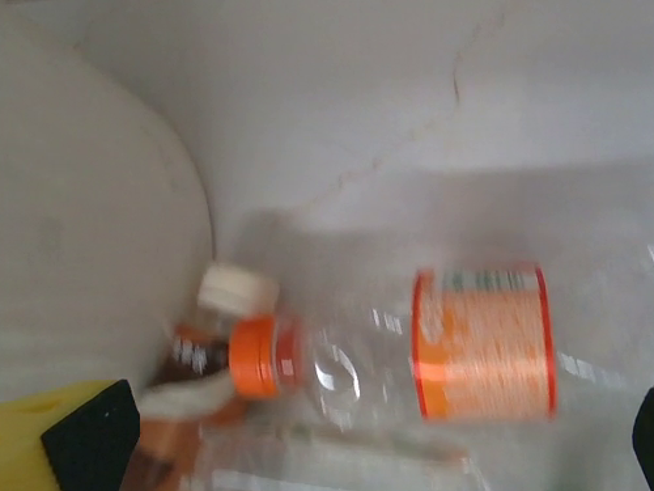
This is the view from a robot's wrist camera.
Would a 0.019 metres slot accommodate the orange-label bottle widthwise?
No.
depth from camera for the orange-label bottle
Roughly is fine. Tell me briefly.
0.15 metres or so.
